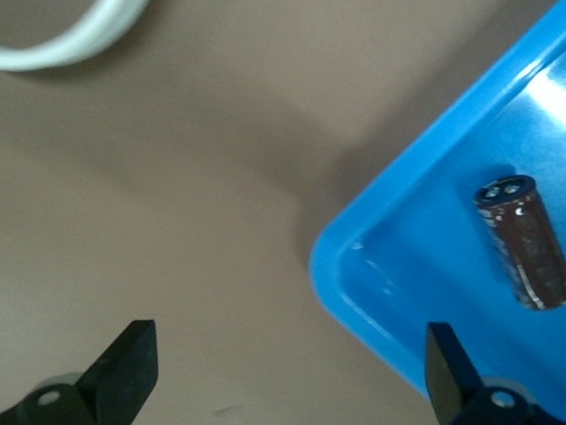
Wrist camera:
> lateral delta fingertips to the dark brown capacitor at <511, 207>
For the dark brown capacitor at <511, 207>: 0.098 m right.
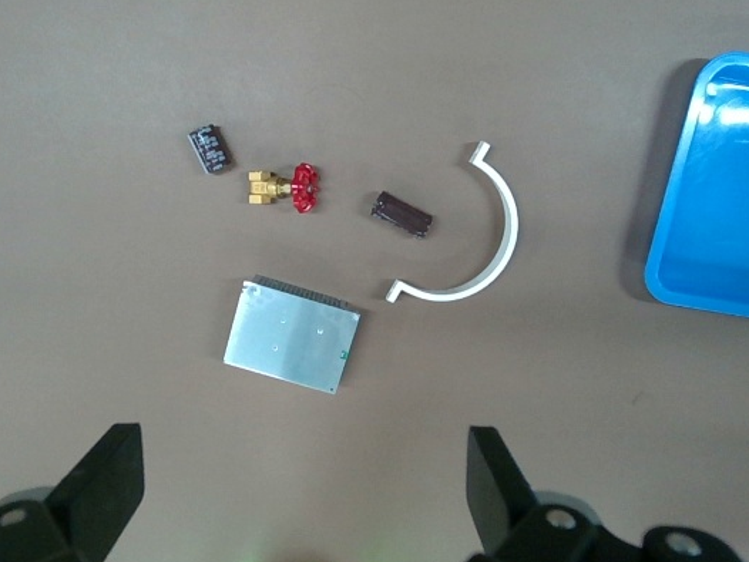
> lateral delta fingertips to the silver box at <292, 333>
For the silver box at <292, 333>: 0.041 m left.
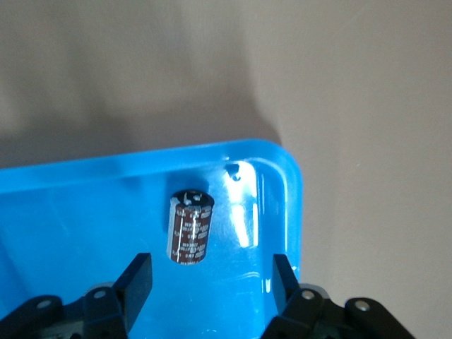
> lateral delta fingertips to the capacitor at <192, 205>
For the capacitor at <192, 205>: 0.014 m left.
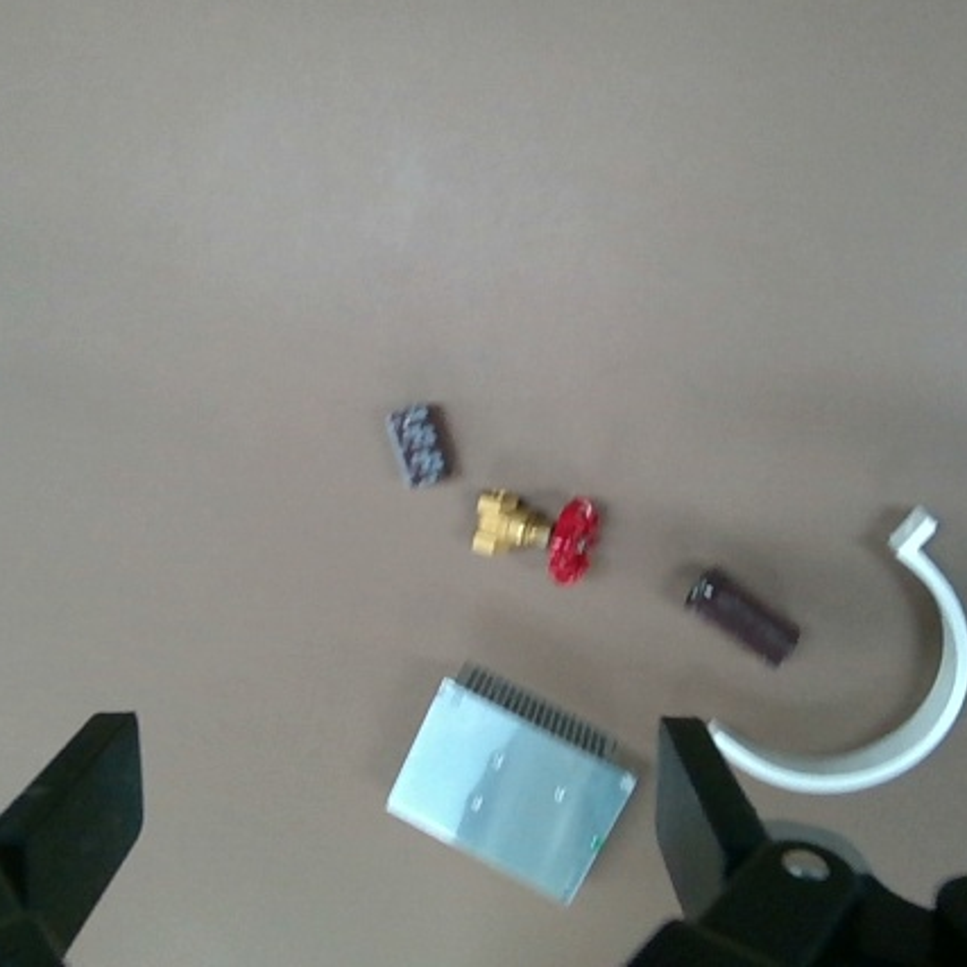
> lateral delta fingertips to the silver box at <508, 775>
For the silver box at <508, 775>: 0.043 m right.
